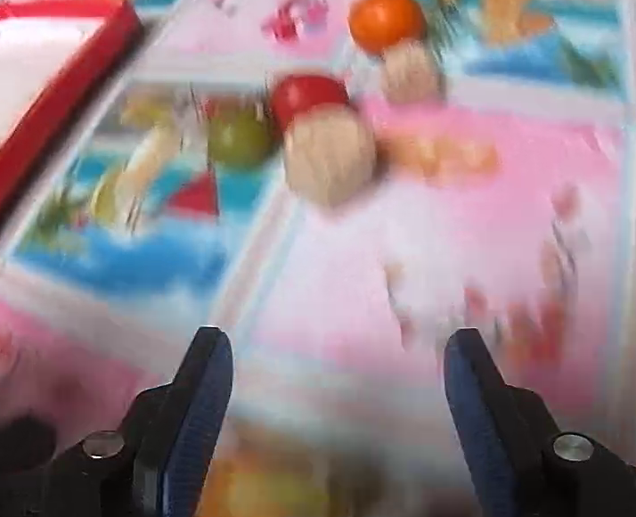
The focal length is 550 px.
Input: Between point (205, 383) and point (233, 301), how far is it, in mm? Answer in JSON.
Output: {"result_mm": 104}
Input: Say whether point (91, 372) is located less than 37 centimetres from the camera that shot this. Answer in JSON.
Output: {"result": true}
